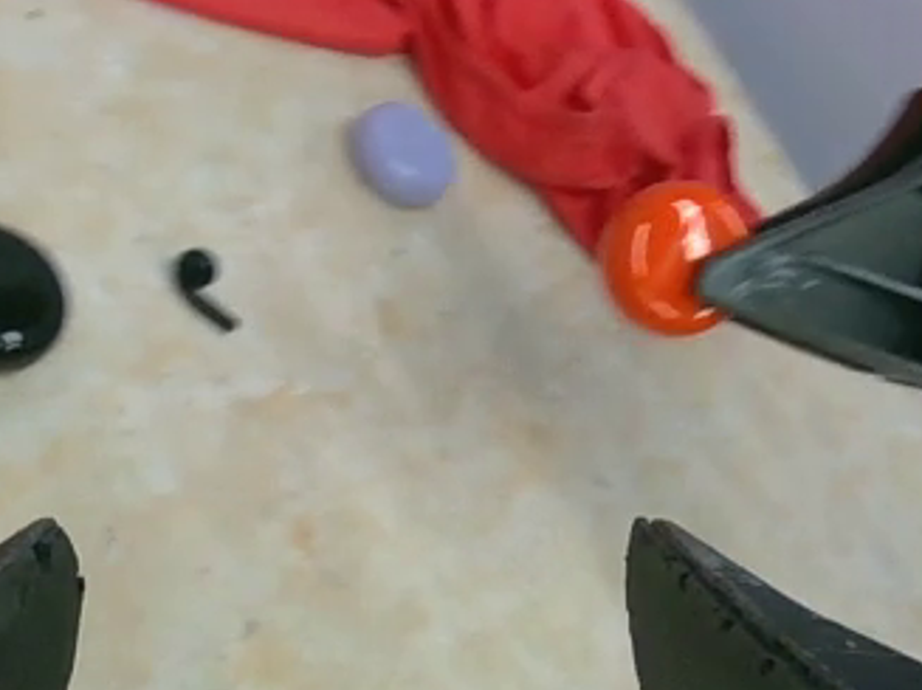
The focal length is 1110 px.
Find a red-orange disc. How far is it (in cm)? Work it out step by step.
Pixel: (666, 226)
Edges: (646, 325), (692, 183)
Size in pixels = √((692 - 646)² + (325 - 183)²) = 149 px
Real size ≈ 4.6 cm
Distance = focal length · real size / size in pixels = 1110 · 4.6 / 149 = 34.3 cm
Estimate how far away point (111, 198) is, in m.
0.399
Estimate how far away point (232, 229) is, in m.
0.425
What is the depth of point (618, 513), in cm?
47.9
